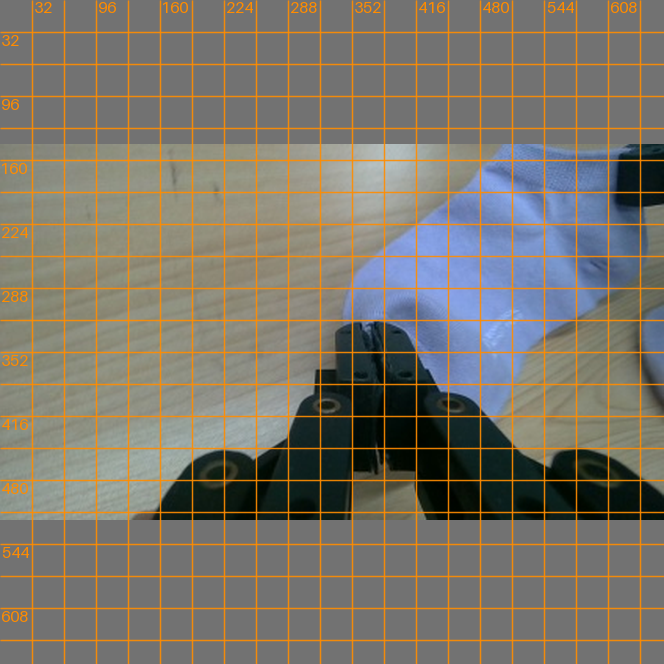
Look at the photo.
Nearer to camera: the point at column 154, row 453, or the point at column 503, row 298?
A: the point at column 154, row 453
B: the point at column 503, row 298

A

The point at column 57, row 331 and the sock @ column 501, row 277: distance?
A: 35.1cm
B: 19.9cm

B

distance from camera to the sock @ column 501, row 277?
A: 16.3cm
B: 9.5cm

A

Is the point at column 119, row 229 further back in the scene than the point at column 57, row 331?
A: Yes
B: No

A

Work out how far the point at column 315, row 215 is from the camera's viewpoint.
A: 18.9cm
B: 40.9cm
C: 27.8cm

A

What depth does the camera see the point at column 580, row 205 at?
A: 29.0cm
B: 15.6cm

B

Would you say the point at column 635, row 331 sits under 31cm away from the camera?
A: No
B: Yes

B

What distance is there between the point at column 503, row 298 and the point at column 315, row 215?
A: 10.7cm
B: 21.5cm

A

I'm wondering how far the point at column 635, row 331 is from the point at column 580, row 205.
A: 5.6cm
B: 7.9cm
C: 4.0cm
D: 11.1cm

B

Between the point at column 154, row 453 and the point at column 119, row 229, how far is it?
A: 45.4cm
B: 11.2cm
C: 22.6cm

B

